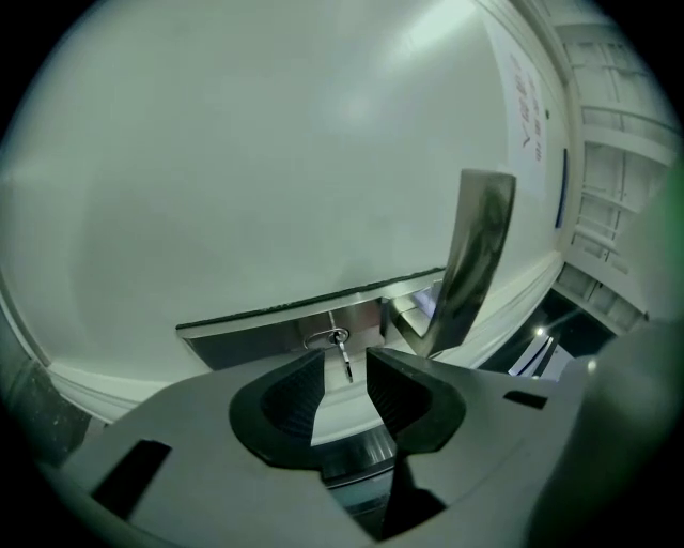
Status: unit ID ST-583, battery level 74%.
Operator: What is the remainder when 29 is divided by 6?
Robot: The remainder is 5
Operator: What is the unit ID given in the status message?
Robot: ST-583
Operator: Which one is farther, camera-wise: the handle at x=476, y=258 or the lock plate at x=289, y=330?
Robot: the lock plate
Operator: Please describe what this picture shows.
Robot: A gripper with dark jaws is positioned before a pale door panel that has a metal lever handle and a metal plate with a key in its lock.
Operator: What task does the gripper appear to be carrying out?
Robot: The gripper appears to be reaching for a key in a lock.
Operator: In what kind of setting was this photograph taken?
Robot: Indoors, at a pale door
